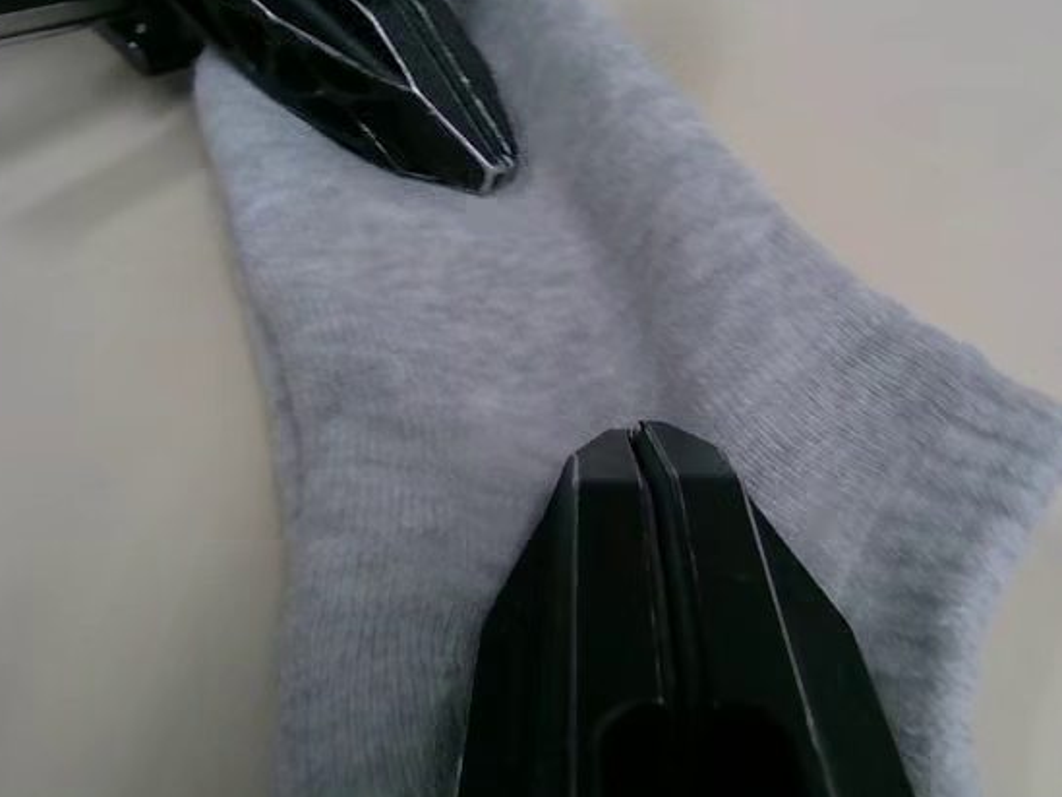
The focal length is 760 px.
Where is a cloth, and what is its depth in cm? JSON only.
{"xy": [455, 337], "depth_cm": 10.3}
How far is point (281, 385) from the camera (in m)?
0.10
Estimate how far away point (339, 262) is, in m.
0.11
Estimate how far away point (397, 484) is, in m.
0.09
